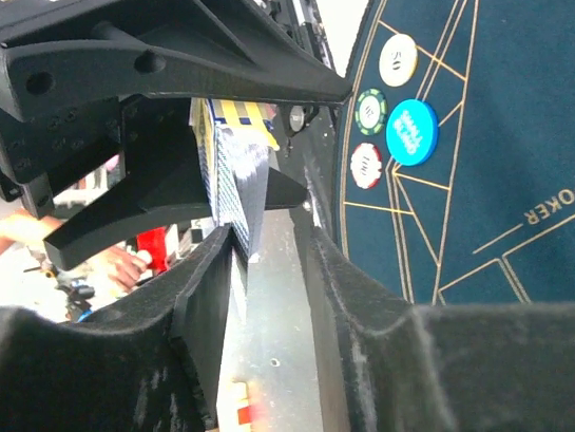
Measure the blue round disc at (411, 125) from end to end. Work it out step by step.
True size: about 5.0 cm
Edge pixels: (411, 99), (411, 166)
Size in pixels = 166 - 99 = 67 px
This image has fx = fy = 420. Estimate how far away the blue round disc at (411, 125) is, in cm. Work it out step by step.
Depth = focal length * true size / size in pixels = 420 * 5.0 / 67 = 31.3 cm
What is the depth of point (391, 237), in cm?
34.6
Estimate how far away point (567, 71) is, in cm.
21.9
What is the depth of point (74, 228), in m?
0.179
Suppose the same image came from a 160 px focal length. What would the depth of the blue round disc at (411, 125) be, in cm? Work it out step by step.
Depth = focal length * true size / size in pixels = 160 * 5.0 / 67 = 11.9 cm
